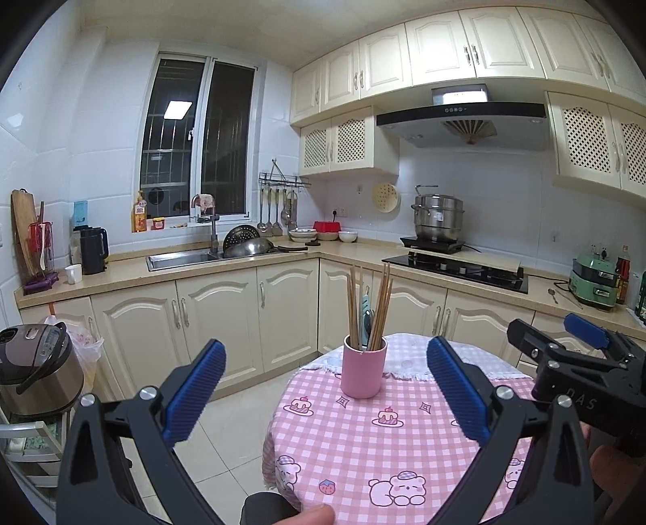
Input: Judging from the image, how far is pixel (521, 157) from pixel (257, 190) (m)? Format: JSON
Output: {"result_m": 1.82}
Input: How far is pixel (195, 153) from where the picture was taken (m)? Format: JSON
Output: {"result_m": 1.43}
Input: Between pixel (363, 231) and pixel (186, 163), what's the distance (m)? Format: JSON
Output: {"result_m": 1.45}
Input: Is pixel (121, 350) more than 0.4 m from where the picture was taken? Format: JSON
Output: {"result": true}
Input: Please compute the straight-line distance between pixel (289, 415) and pixel (195, 153). In m, please. Format: JSON
Output: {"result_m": 1.72}
Input: how far away is pixel (186, 163) from the camera in this shot
In m, please. Format: JSON
Output: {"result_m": 1.41}
Input: From where the camera is, is pixel (257, 190) the more distant one compared to pixel (521, 157)? Format: JSON
Output: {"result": true}
Input: What's the depth to pixel (363, 231) (m)? Format: JSON
Output: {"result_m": 1.97}
